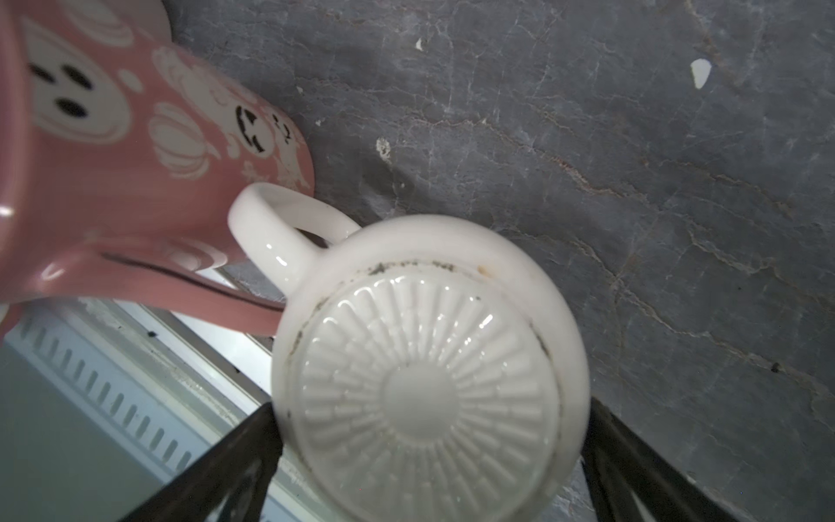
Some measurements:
Would a right-to-left scan of this photo reach the pink patterned mug at (112, 149) before the white mug at (425, 374)?
no
If the white mug at (425, 374) tows the pink patterned mug at (112, 149) behind it, which way is the pair heading in the image, left or right?
right
If this photo were flipped upside down, would the white mug at (425, 374) appear below the pink patterned mug at (112, 149)?
no
Suppose the image is mirrored top-to-bottom; is the white mug at (425, 374) then positioned higher in it than the pink patterned mug at (112, 149)?
yes
